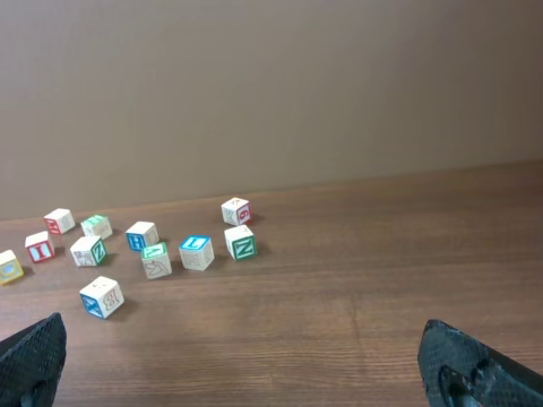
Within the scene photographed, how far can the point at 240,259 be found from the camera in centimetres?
45.5

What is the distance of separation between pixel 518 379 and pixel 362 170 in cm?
57.9

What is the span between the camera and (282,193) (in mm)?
616

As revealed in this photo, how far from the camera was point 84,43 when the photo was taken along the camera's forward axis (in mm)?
526

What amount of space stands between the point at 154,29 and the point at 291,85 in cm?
21.8

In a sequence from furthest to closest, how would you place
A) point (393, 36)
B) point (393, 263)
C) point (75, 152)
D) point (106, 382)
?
point (75, 152), point (393, 36), point (393, 263), point (106, 382)

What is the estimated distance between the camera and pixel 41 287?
1.451 feet

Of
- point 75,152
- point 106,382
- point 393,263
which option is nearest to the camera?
point 106,382

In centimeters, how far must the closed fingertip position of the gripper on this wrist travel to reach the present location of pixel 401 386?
23.7

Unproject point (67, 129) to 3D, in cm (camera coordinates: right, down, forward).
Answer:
(-33.9, -12.3, 58.2)

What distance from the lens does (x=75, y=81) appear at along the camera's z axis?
54.9 cm

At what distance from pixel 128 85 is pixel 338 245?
39.8 centimetres

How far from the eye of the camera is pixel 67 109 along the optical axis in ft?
1.861

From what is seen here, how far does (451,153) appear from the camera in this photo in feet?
2.036

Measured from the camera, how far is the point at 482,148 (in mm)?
618

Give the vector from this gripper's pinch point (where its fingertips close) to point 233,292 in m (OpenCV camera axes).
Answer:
(-0.034, 0.062, 0.304)

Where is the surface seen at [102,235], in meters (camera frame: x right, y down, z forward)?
(-0.255, 0.049, 0.535)

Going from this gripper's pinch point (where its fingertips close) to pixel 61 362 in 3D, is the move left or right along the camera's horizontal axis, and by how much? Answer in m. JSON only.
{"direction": "left", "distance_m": 0.046}

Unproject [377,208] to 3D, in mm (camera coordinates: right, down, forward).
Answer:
(149, 7, 535)

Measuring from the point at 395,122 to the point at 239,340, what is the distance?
427mm

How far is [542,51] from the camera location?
0.554 meters

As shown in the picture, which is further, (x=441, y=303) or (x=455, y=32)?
(x=455, y=32)

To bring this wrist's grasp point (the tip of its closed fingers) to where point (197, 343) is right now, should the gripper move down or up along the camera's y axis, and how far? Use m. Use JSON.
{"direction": "down", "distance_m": 0.096}

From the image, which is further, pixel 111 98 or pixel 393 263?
pixel 111 98

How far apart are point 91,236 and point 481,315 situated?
457 millimetres

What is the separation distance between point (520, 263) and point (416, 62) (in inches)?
12.49

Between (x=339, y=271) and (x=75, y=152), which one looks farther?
(x=75, y=152)
